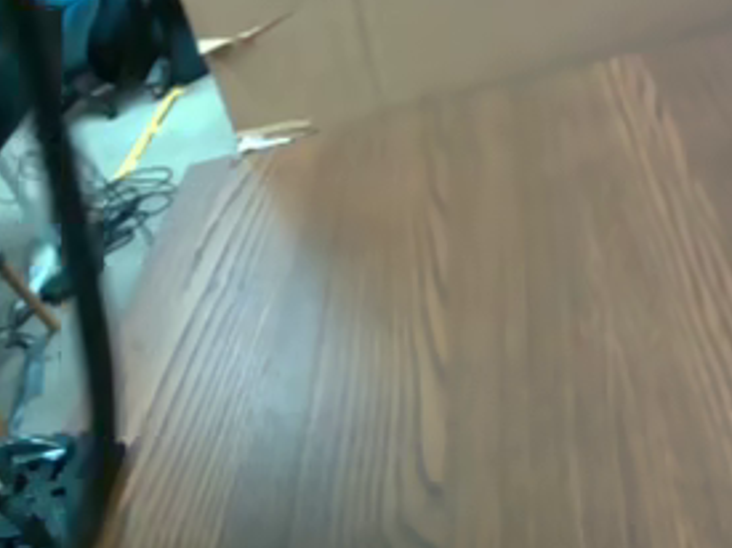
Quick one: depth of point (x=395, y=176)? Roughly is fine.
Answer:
Around 73 centimetres
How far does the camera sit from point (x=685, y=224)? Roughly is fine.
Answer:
Around 57 centimetres
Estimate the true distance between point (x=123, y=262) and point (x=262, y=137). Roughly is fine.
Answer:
Around 176 centimetres
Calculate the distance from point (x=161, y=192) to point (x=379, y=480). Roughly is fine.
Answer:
Around 250 centimetres
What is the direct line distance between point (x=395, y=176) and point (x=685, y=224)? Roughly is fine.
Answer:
Around 24 centimetres
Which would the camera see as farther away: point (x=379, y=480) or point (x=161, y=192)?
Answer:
Point (x=161, y=192)
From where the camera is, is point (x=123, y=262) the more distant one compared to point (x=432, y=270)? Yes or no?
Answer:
Yes
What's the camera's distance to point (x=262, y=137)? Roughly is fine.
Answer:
Around 85 centimetres
